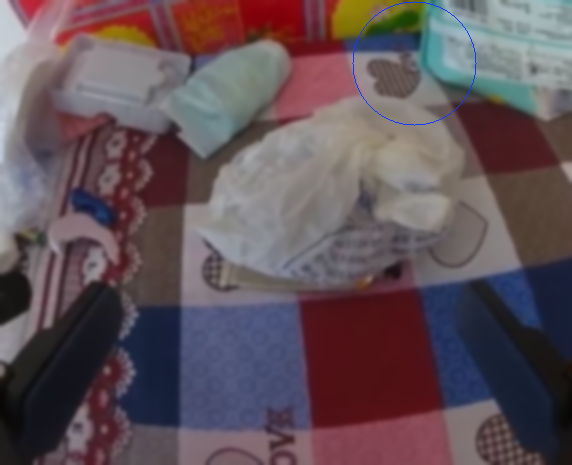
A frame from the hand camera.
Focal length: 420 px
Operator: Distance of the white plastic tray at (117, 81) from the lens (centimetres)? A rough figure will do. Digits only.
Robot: 31
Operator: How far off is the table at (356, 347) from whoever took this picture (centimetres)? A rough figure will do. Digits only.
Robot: 23
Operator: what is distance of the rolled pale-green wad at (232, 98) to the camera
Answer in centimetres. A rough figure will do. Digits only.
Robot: 31
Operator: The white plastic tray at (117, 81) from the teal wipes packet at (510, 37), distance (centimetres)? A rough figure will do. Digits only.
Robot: 33
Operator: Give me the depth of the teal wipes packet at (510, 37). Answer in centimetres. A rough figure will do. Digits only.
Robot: 28
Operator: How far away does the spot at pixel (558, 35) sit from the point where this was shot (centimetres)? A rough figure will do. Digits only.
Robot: 27
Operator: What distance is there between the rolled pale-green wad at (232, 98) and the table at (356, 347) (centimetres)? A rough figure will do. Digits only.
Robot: 21
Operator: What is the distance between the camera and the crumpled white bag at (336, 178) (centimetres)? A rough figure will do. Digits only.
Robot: 22
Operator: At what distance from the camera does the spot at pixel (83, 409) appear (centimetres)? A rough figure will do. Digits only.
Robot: 22
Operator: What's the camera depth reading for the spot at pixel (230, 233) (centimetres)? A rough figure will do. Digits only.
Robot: 24
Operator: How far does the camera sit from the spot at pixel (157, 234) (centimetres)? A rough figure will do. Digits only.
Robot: 28
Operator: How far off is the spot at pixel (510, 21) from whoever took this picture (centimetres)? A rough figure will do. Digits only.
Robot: 28
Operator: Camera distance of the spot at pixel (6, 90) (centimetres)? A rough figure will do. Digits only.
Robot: 23
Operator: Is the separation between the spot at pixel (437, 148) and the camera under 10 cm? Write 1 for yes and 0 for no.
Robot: 0
